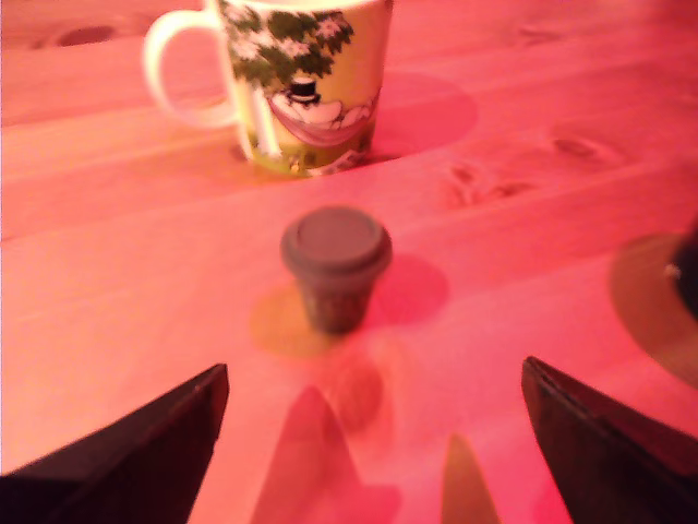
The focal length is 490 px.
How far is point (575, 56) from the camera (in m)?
0.34
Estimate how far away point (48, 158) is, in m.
0.24
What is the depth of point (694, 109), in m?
0.30
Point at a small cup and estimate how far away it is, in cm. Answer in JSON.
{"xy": [338, 248], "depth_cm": 15.1}
